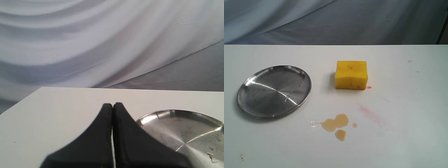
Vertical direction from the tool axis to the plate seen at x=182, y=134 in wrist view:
down
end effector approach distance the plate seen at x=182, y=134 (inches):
10.0
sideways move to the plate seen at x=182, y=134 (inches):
6.9 to the right
